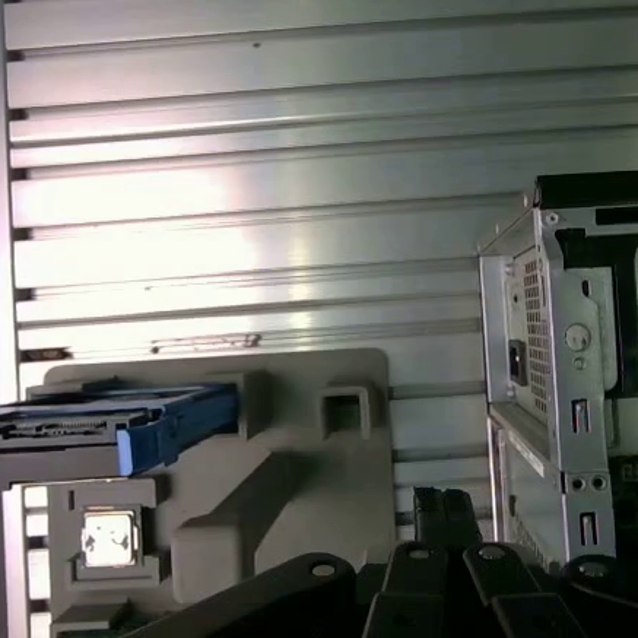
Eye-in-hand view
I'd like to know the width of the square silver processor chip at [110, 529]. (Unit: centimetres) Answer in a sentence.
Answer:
The square silver processor chip at [110, 529] is roughly 3.4 centimetres across.
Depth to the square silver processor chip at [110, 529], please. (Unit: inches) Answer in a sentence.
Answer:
The square silver processor chip at [110, 529] lies at roughly 13.6 inches from the camera.
